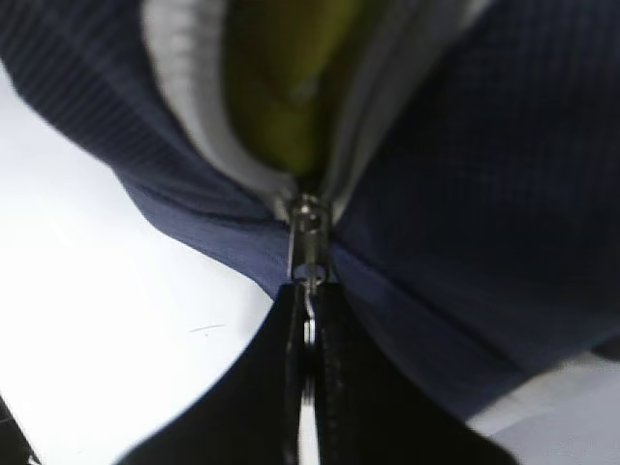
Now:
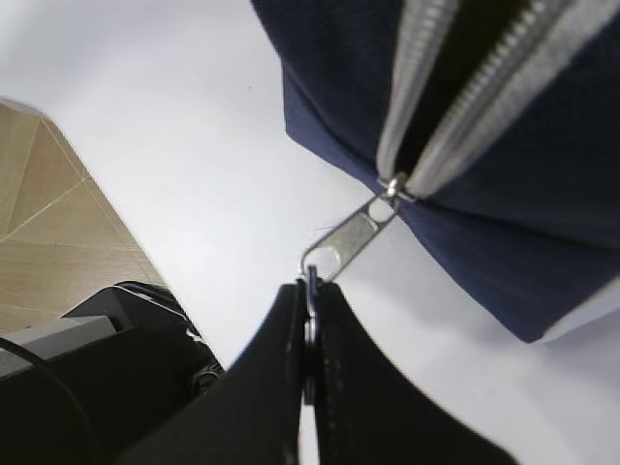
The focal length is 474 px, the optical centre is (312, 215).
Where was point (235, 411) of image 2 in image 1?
on the gripper
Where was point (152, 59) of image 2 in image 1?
[20, 133]
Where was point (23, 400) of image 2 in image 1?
out of view
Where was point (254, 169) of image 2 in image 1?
[129, 258]
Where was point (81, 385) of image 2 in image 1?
out of view
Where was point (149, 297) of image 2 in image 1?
hidden
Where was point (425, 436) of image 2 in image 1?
on the gripper
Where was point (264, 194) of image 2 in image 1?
[139, 287]
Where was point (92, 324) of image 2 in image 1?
out of view
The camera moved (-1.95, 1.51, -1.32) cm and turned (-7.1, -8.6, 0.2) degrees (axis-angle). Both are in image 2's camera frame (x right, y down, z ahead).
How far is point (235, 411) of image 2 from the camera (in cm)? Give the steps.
Same point in image 1: it moves with the camera, so can't triangulate
Depth by eye ≈ 6.7 cm
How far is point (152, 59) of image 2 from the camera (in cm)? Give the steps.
Same point in image 1: (20, 133)
Lens distortion: small
Without the rotation = (20, 133) rotated by (7.1, 8.6, -0.2) degrees = (104, 80)
Parallax in x = 104 - 152 = -48 px
Pixels from centre = 104 - 312 = -208 px
Depth = (focal length * move right - pixels from centre * move ahead) / parallax = (474 * (-1.95) - (-208) * (-1.32)) / (-48) = (-924.3 - 274.56) / (-48) = -1198.86 / (-48) = 25.0 cm
